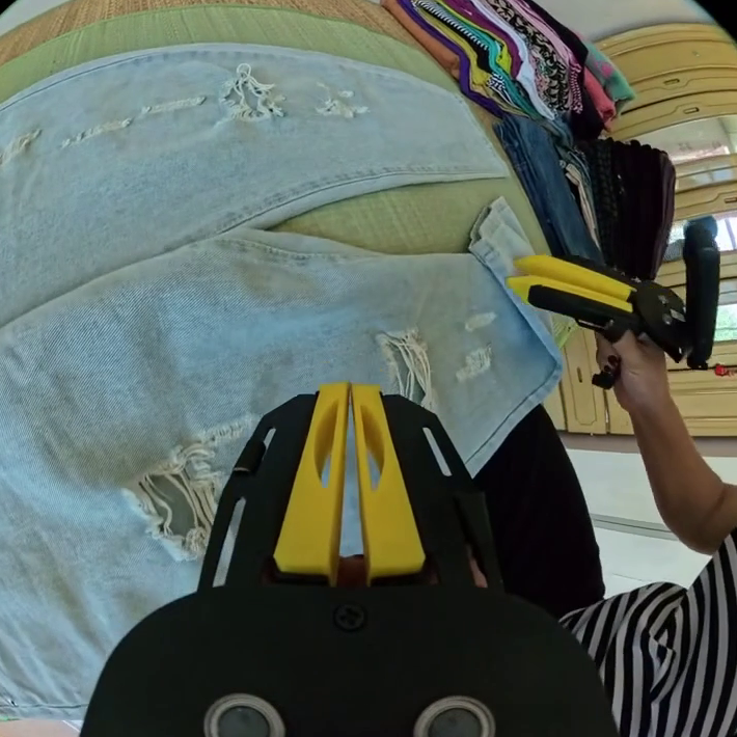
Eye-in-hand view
Question: Report the depth difference of the spot at pixel (346, 151) with respect to the spot at pixel (162, 247).
Answer: ~10 centimeters

Question: Report the depth difference of the spot at pixel (358, 361) with respect to the spot at pixel (116, 399).
Answer: ~10 centimeters

Question: Report the depth difference of the spot at pixel (318, 318) with respect to the spot at pixel (128, 462).
Answer: ~9 centimeters

Question: Let me know the depth of the spot at pixel (275, 328).
Answer: ~19 centimeters

Question: What's the length of the vector from the spot at pixel (162, 247) to the spot at pixel (128, 462)?
Answer: ~14 centimeters

